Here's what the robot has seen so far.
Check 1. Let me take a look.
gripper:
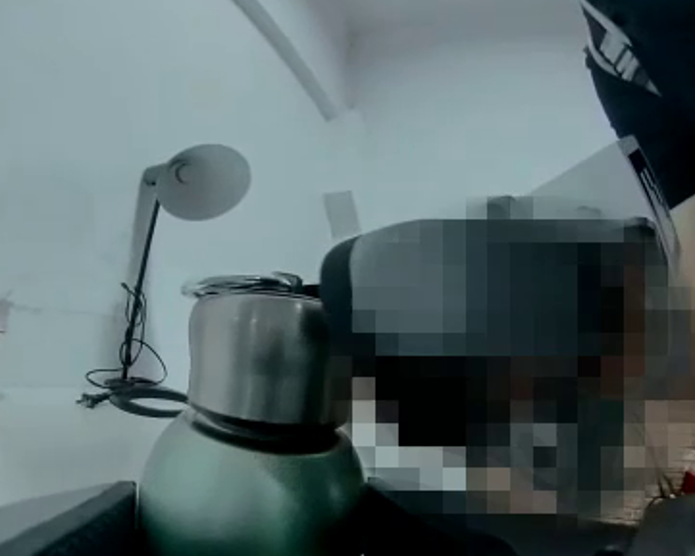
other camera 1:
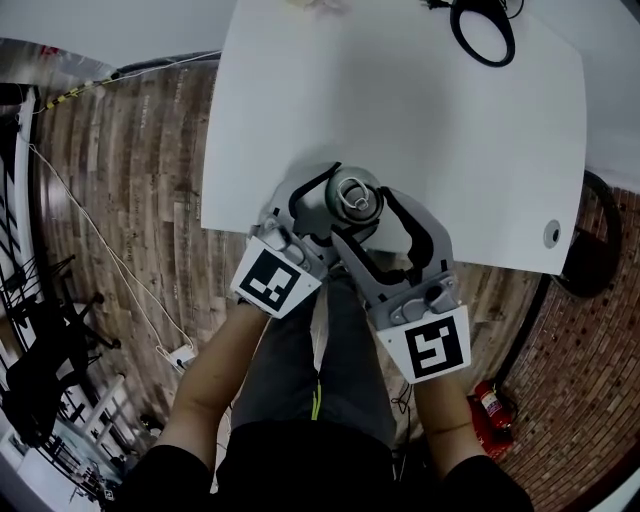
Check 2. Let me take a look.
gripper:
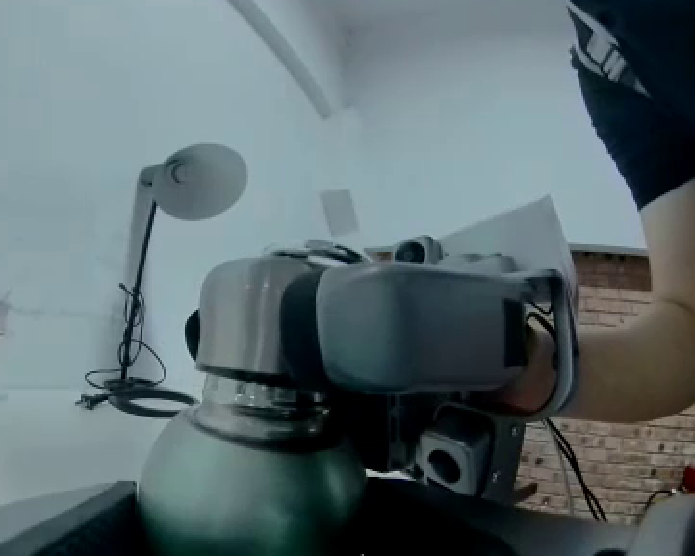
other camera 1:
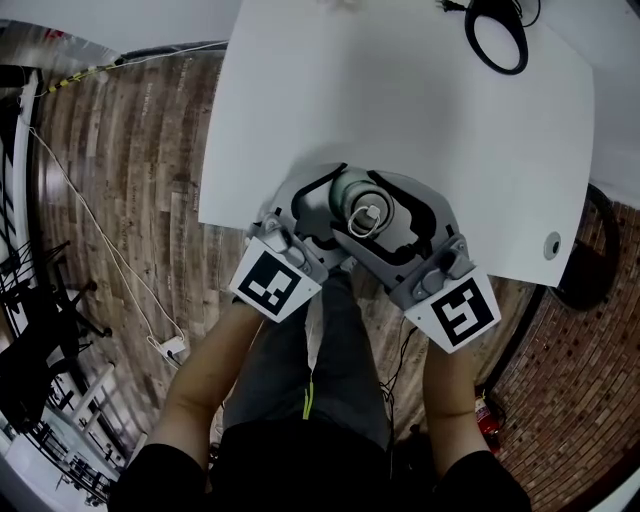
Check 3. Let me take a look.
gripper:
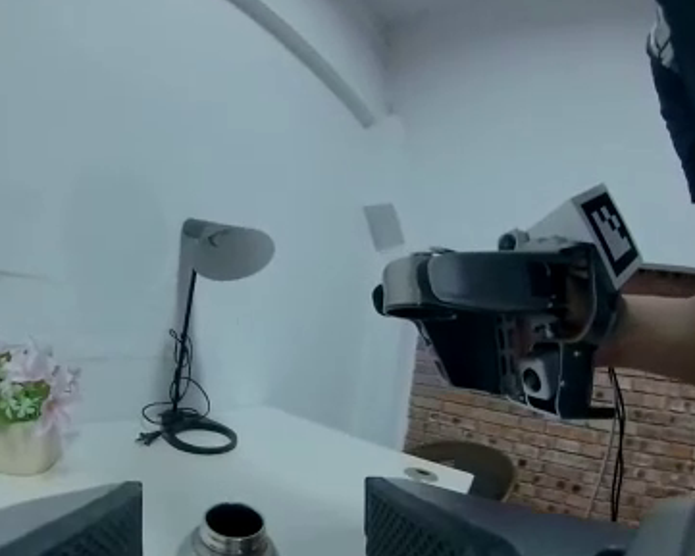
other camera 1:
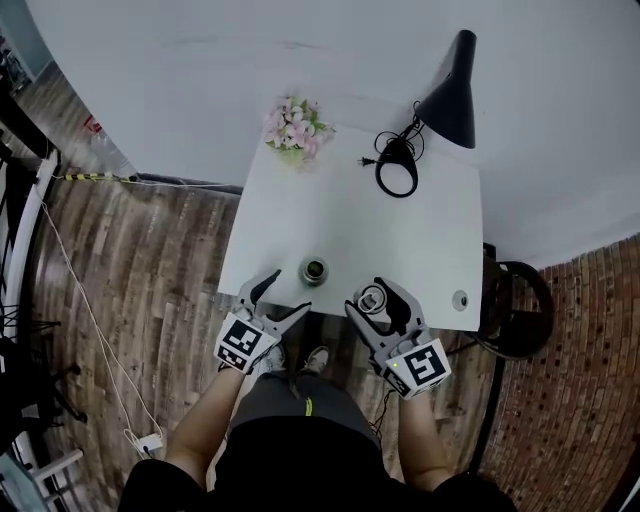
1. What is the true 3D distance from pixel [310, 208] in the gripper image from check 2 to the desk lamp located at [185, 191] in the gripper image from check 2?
Roughly 0.916 metres in a straight line.
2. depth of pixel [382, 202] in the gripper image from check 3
Its depth is about 1.543 metres.
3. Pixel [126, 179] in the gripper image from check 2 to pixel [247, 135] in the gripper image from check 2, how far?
approx 0.514 metres
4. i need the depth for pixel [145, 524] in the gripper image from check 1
It's 0.057 metres away.
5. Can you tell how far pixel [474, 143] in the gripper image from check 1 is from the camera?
Pixel [474, 143] in the gripper image from check 1 sits about 1.485 metres away.
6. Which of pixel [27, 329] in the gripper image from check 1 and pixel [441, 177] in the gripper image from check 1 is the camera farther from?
Pixel [441, 177] in the gripper image from check 1 is farther.
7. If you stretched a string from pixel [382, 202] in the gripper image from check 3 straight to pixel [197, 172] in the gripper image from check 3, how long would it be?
That's roughly 1.019 metres.
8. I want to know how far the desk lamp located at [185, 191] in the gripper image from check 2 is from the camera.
It's about 0.421 metres away.
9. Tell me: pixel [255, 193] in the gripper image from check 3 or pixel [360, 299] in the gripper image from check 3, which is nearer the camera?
It's pixel [255, 193] in the gripper image from check 3.
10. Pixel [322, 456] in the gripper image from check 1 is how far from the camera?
It's 0.080 metres away.
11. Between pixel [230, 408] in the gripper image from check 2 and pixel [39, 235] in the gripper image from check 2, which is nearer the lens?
The closer one is pixel [230, 408] in the gripper image from check 2.
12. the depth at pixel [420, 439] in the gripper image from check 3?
Close to 1.352 metres.
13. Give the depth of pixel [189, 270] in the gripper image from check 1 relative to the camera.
About 0.650 metres.
